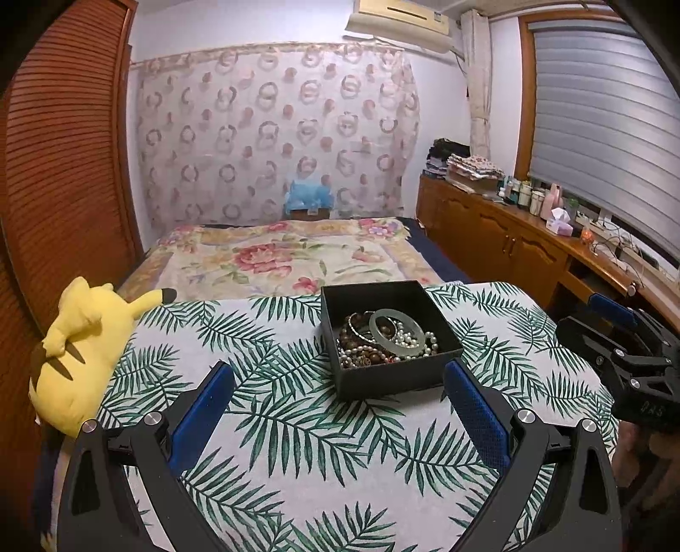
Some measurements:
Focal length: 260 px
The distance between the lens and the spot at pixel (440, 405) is 0.24 m.
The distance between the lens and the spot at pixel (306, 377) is 0.27 m.
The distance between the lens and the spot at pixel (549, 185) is 1.28 m.
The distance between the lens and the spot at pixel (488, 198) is 1.46 m.
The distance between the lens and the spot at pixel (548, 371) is 0.27 m.
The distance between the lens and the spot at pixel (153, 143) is 1.42 m.
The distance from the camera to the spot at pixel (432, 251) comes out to 1.25 m.
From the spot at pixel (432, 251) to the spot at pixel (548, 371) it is 1.04 m.
